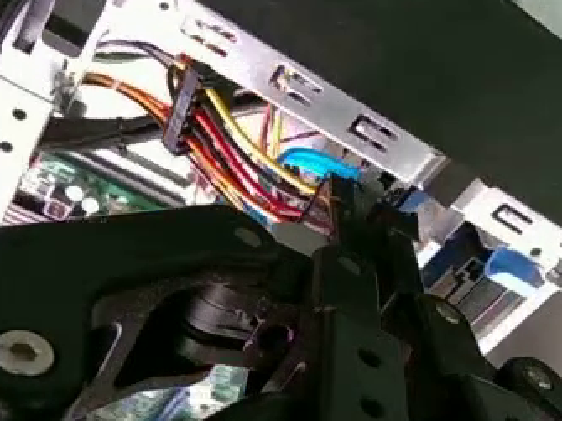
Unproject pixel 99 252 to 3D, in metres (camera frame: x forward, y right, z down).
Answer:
(0.092, -0.025, 0.006)

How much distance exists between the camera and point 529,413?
0.09 metres

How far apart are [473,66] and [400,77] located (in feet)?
0.05

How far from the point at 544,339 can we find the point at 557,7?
0.524 ft

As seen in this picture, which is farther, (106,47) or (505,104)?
(106,47)

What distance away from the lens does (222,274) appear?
0.11 meters

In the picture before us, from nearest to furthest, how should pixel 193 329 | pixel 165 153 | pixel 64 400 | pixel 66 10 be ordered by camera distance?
pixel 64 400 < pixel 193 329 < pixel 66 10 < pixel 165 153

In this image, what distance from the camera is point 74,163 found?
13.42 inches

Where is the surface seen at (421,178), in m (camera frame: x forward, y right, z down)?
(0.172, 0.037, -0.008)

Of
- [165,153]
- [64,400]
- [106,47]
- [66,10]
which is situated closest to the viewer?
[64,400]

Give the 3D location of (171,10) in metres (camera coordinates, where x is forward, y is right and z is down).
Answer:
(0.146, -0.023, -0.042)

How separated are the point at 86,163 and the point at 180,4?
0.707ft

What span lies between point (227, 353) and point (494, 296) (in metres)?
0.13

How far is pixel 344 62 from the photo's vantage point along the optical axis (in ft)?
0.48

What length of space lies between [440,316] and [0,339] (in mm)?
80

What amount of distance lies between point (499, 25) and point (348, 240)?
2.21 inches

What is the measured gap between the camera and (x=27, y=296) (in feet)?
0.26

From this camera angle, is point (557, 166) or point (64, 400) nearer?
point (64, 400)

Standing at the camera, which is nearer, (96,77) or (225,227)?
(225,227)

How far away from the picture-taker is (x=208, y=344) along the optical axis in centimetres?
10.9

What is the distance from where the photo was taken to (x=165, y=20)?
0.484 feet

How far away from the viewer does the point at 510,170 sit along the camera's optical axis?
0.16 meters

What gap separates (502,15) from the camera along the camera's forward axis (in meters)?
0.14
